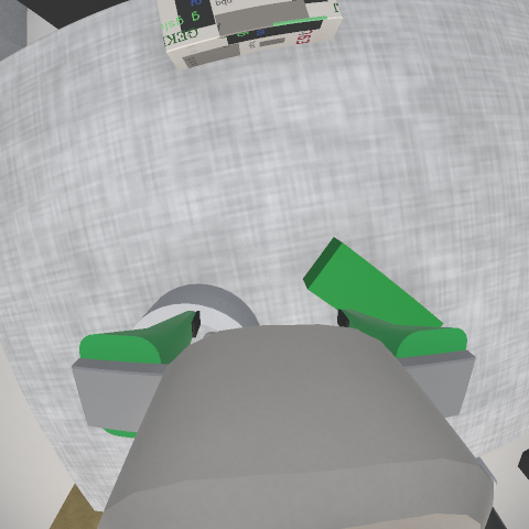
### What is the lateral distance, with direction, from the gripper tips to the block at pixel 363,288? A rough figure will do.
73 millimeters right

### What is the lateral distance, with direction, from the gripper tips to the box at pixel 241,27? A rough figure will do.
14 millimeters left

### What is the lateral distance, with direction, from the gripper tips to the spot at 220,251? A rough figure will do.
32 millimeters left

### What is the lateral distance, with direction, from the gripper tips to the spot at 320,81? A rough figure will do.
45 millimeters right

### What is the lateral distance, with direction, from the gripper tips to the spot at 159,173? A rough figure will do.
79 millimeters left

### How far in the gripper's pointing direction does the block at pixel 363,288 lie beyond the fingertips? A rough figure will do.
about 84 millimeters

